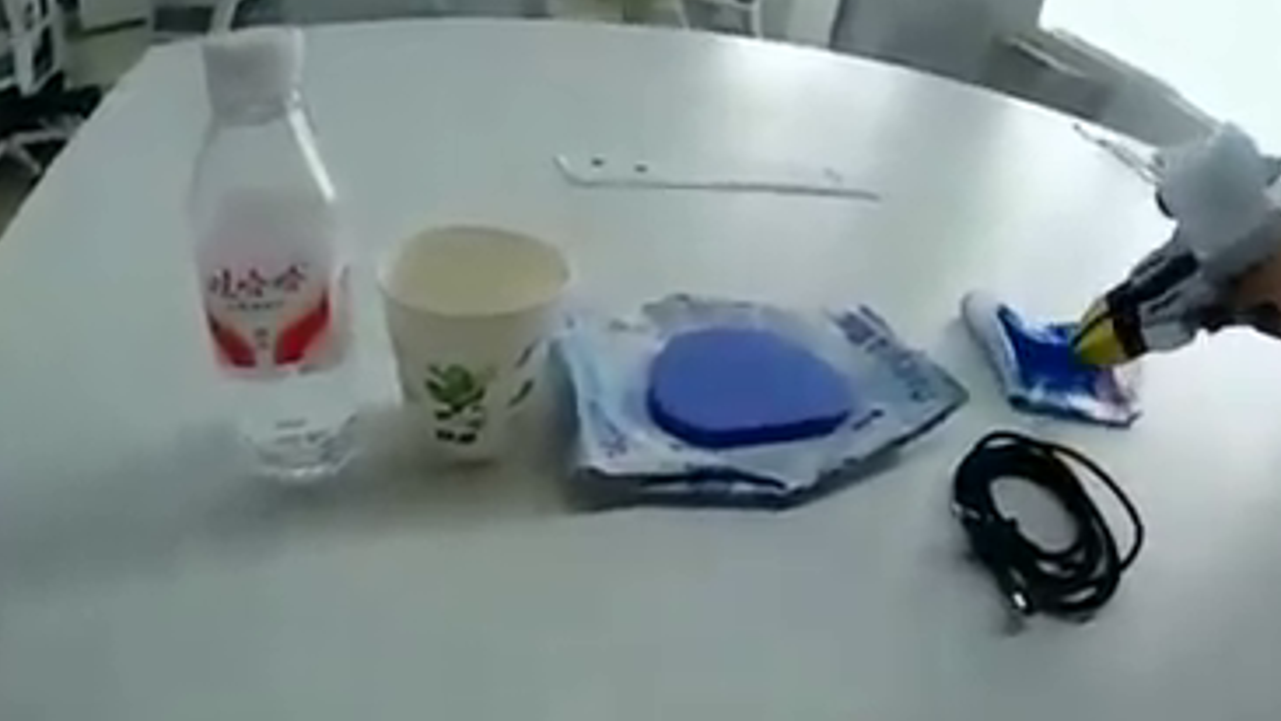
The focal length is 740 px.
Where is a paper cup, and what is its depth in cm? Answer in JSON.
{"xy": [446, 274], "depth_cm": 29.7}
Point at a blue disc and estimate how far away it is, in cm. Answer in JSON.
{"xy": [733, 390], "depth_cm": 34.9}
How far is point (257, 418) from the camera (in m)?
0.268
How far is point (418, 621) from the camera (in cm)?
25.5
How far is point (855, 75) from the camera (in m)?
1.015
